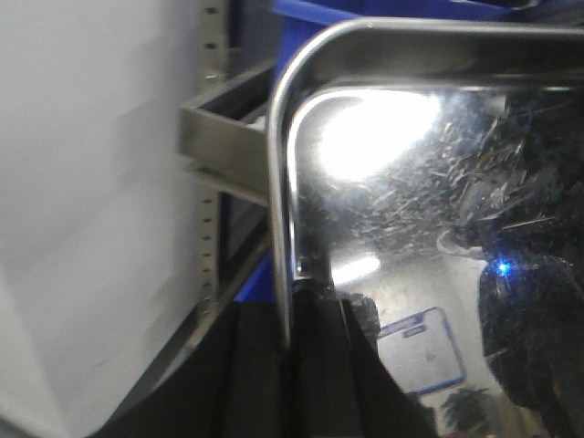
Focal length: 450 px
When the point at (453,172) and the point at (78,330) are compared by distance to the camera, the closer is the point at (453,172).
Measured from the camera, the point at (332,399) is 74 mm away.
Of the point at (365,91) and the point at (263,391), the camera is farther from the point at (365,91).
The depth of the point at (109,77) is 640 mm.
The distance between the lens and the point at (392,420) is 67 mm.
